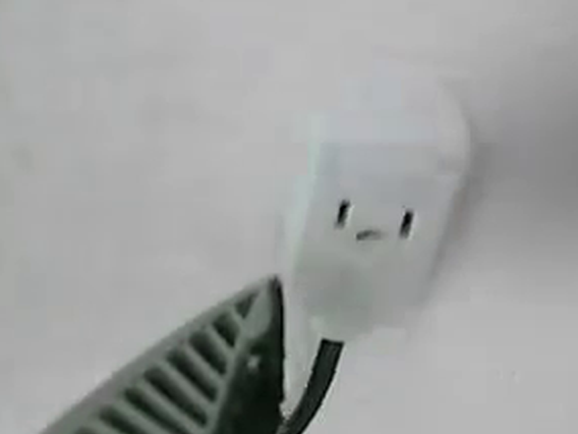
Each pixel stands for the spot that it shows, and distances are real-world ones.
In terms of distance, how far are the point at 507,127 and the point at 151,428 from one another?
9.5 cm

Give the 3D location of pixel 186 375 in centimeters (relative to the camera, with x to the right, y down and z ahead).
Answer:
(-1.2, 1.8, 11.1)

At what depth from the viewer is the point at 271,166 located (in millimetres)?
176

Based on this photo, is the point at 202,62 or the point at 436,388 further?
the point at 436,388

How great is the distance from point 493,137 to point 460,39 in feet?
0.08

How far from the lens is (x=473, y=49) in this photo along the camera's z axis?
15.7 cm

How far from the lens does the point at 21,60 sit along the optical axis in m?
0.16

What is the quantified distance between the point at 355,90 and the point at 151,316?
72 millimetres

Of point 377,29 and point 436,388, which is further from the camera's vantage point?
point 436,388

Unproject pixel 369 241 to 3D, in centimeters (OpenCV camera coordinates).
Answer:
(1.6, 0.5, 18.8)

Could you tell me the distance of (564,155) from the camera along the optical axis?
0.17 m

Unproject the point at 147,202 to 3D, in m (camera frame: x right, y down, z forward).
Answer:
(-0.028, -0.003, 0.182)

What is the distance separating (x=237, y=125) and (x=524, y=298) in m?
0.08

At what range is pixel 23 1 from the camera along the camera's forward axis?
0.15 m

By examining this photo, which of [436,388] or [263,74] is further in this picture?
[436,388]

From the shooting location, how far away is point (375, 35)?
0.509 feet

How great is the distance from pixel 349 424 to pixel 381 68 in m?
0.11

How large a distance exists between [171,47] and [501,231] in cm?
7.8

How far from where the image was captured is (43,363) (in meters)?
0.21

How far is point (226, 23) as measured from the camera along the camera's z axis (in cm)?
15.4

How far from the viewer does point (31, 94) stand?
0.16m
